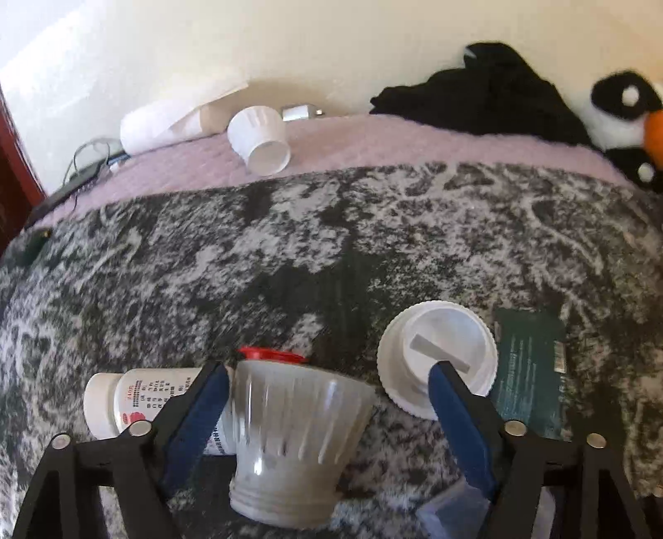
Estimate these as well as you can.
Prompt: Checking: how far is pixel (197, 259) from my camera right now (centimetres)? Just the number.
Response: 19.3

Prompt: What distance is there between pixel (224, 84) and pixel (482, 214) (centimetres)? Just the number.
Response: 37.2

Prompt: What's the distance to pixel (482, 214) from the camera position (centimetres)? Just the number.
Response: 20.5

